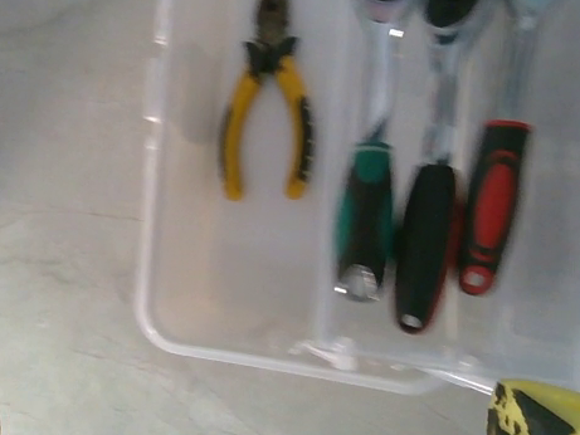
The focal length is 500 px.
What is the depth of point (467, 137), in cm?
19.4
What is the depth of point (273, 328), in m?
0.303
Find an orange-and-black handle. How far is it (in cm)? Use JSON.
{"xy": [495, 189], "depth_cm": 18.3}
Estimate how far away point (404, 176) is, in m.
0.205
